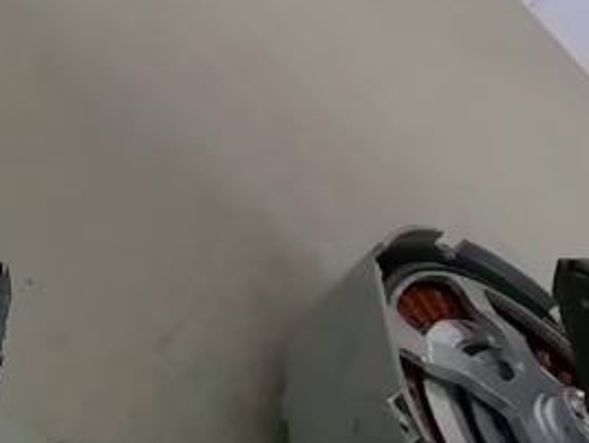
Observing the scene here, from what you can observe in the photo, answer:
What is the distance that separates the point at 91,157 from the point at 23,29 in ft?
0.137

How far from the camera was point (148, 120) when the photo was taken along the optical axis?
210mm

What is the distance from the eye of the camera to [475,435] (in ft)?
0.476

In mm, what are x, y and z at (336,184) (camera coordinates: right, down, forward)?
(12, -11, 258)

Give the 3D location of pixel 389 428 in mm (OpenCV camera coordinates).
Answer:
(15, 33, 139)

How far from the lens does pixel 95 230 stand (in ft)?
0.549

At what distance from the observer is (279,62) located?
0.991 feet

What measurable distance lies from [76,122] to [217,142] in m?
0.048

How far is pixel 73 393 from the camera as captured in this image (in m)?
0.135

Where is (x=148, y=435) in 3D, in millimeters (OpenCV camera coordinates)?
(-24, 35, 140)

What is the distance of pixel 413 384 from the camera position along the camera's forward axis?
0.148m

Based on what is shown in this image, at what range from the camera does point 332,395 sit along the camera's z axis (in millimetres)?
152

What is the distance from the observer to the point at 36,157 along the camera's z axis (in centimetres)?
17.1

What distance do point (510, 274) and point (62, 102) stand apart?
0.102m

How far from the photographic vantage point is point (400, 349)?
0.489ft

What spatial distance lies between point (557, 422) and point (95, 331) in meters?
0.080

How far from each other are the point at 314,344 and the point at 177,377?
0.027 meters
